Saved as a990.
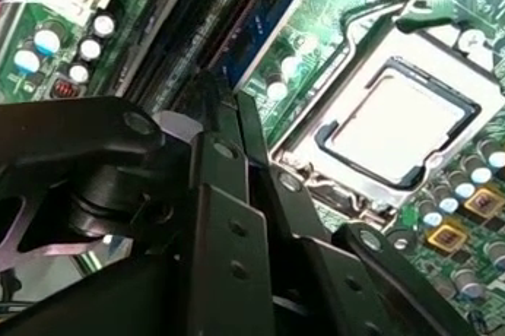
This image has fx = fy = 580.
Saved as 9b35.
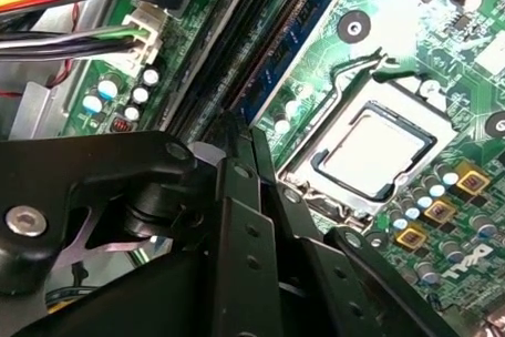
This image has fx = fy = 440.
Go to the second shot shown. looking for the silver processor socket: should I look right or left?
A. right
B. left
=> A. right
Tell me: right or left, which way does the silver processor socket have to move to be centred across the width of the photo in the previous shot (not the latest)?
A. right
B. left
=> B. left
